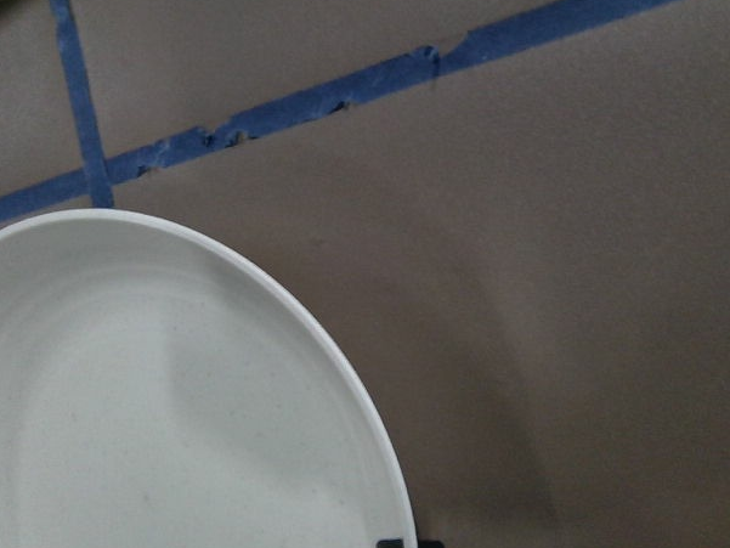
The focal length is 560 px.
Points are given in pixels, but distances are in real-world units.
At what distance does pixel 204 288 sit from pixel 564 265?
112 mm

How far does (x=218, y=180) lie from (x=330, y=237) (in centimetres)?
4.5

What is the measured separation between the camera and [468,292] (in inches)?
6.32

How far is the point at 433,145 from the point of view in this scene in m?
0.161

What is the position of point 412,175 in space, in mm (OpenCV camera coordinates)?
(14, -29, 163)

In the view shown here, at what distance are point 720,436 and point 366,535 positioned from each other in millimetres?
102

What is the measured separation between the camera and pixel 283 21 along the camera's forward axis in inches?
6.80

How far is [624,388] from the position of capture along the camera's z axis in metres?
0.149

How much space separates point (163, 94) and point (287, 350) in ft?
0.317

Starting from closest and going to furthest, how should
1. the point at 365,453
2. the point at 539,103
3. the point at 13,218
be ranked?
the point at 539,103 < the point at 365,453 < the point at 13,218

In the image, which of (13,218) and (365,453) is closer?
(365,453)

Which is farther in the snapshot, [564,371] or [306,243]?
[306,243]

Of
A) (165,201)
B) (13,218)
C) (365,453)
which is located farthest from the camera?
(13,218)

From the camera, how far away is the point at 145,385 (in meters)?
0.201

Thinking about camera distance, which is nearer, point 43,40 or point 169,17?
point 169,17

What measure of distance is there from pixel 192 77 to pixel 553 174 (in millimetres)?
119

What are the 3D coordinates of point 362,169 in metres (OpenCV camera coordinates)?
(-0.001, -0.031, 0.168)

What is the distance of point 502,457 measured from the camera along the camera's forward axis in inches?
6.32

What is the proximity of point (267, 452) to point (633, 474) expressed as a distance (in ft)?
0.360

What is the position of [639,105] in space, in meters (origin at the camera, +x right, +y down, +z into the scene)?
(0.070, -0.043, 0.144)

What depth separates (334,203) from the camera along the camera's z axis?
172 mm

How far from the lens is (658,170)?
0.470ft

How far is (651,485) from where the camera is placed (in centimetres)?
14.9
